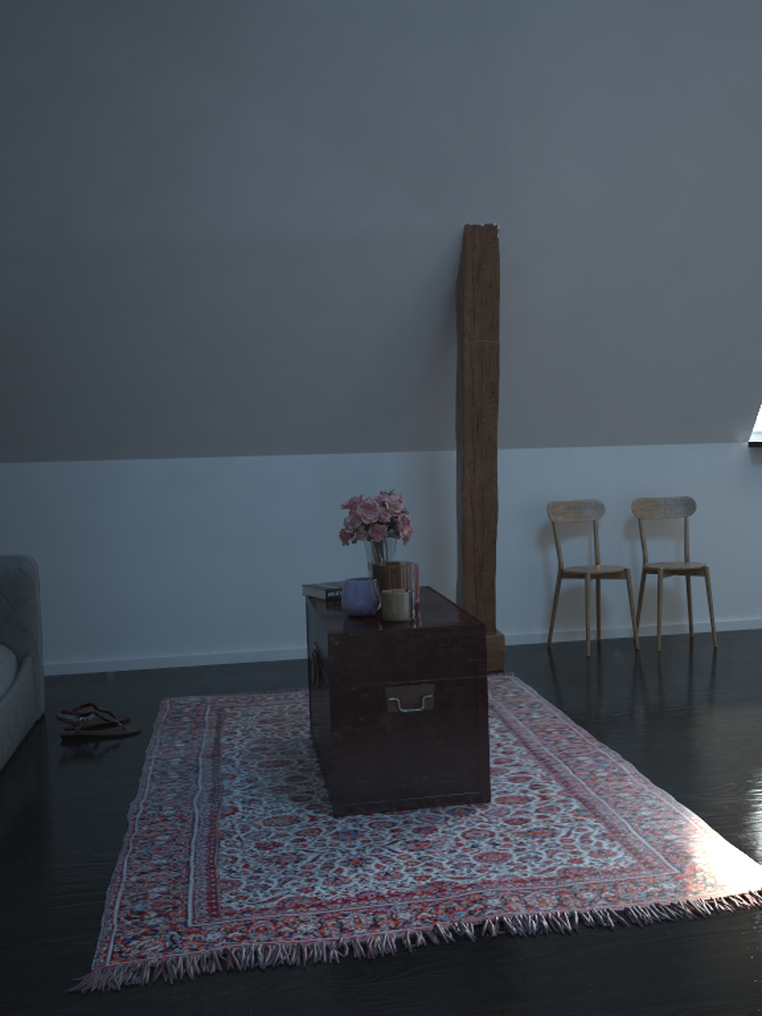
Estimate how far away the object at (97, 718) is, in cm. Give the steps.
Edges: (62, 722), (128, 717)
Physical size ~ 23.9 cm
Apparent size = sqrt((128 - 62)**2 + (722 - 717)**2) = 66 px
Focal length ~ 1170 px
Depth = focal length * physical size / apparent size = 1170 * 23.9 / 66 = 423.7 cm
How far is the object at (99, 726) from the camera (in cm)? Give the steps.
Edges: (60, 732), (140, 728)
Physical size ~ 27.8 cm
Apparent size = sqrt((140 - 60)**2 + (732 - 728)**2) = 80 px
Depth = focal length * physical size / apparent size = 1170 * 27.8 / 80 = 406.6 cm
